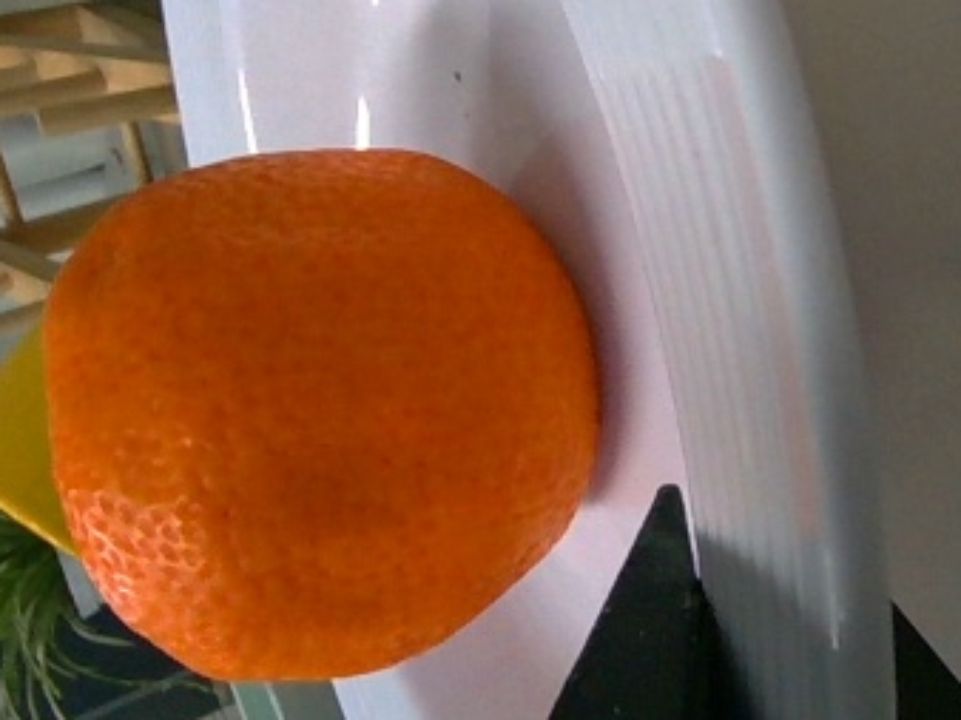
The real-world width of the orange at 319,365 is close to 6.5 centimetres.
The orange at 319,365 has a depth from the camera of 12.7 centimetres.
